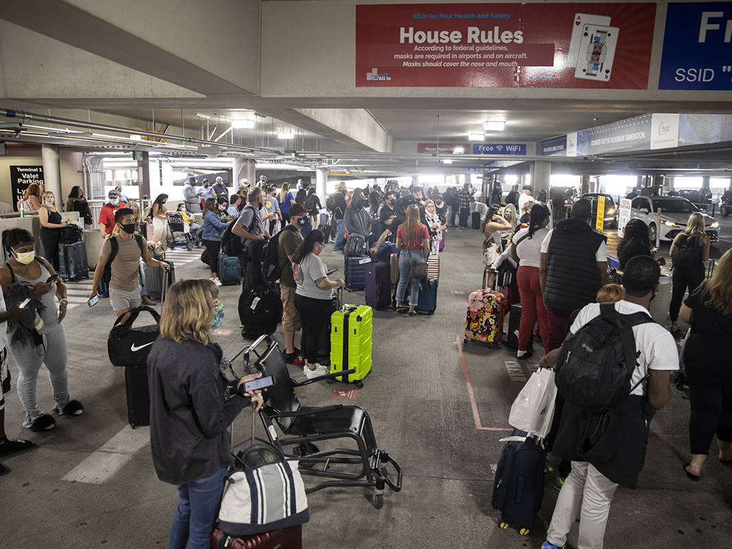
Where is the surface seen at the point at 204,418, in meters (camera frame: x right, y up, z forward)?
(-0.73, -0.65, 2.23)

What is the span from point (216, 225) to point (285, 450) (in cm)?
651

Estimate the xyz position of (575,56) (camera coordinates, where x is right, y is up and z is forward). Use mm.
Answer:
(1907, 1986, 4558)

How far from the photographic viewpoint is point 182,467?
226 cm

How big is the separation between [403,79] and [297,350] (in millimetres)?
3251

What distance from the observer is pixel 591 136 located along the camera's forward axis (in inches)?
570

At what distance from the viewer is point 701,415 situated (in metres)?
3.65

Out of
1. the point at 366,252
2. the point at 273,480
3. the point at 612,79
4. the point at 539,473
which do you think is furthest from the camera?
the point at 366,252

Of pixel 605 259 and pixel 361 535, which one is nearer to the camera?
pixel 361 535

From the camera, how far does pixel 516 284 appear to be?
6601 millimetres

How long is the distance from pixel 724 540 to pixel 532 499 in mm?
1245

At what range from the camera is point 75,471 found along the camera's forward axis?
372cm

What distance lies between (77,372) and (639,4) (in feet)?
22.2

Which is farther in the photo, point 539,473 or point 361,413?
point 361,413

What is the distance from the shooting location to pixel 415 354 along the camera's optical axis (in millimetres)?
6329

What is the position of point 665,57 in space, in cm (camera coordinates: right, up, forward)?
(271, 196, 453)

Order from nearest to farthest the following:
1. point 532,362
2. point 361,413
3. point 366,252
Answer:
point 361,413
point 532,362
point 366,252

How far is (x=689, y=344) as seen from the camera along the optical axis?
12.1 feet

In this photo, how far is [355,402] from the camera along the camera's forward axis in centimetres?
492

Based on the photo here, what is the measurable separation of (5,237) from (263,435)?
106 inches

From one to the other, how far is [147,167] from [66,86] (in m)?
16.0

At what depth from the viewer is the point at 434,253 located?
9643mm
